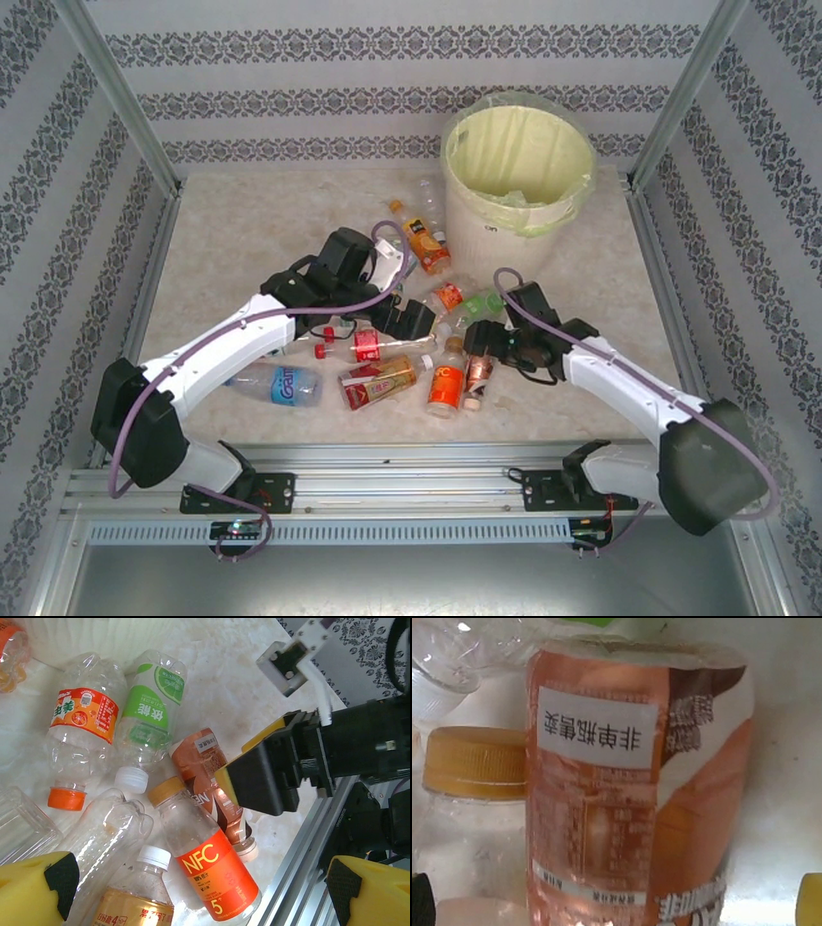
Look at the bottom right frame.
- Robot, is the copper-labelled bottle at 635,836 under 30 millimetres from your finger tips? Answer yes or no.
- yes
